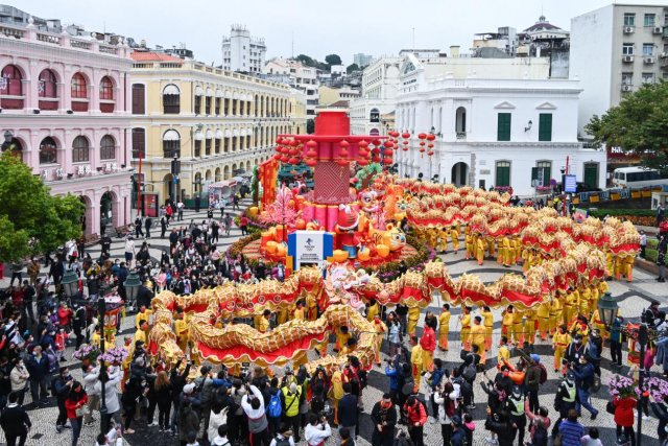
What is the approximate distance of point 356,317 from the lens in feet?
52.3

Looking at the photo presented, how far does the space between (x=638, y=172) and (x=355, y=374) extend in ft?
139

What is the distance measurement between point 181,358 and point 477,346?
6.68 metres

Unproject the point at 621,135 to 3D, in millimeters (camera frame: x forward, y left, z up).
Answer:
(42406, -17863, 5446)

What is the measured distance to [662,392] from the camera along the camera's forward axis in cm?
1188

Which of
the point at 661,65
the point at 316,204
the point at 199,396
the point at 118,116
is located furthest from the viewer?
the point at 661,65

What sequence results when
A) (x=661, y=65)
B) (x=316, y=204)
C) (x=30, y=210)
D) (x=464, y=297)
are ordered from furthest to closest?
(x=661, y=65) > (x=316, y=204) > (x=30, y=210) > (x=464, y=297)

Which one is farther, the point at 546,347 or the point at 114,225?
the point at 114,225

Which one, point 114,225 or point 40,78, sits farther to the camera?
point 114,225

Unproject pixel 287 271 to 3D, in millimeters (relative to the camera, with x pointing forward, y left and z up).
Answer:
(24031, 1635, -1690)

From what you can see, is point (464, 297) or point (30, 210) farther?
point (30, 210)

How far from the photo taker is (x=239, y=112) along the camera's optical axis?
63938mm

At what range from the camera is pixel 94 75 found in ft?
113

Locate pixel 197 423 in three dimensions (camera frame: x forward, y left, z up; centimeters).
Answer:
(1166, 233, -342)

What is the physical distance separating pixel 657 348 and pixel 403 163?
49827 mm

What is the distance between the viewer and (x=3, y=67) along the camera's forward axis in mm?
28859

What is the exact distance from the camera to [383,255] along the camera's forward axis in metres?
26.3

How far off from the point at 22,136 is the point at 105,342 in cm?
1840

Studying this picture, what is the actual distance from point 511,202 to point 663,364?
27716 millimetres

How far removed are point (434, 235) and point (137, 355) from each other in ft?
65.0

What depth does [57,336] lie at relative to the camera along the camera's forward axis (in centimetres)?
1680

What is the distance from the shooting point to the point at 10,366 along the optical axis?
1383 centimetres

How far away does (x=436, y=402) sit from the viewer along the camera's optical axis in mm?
12570
